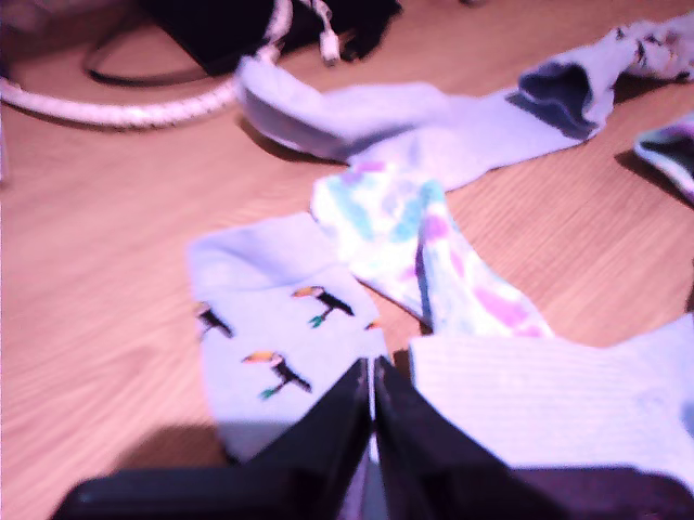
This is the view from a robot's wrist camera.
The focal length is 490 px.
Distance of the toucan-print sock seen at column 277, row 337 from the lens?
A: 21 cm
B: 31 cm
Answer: A
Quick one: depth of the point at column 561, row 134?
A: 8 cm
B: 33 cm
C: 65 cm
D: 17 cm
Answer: B
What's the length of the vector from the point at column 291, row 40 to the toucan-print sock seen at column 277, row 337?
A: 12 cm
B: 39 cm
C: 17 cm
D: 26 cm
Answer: D
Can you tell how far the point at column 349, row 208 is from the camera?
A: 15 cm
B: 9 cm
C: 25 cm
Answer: C
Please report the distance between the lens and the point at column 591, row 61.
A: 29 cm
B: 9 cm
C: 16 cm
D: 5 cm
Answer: A
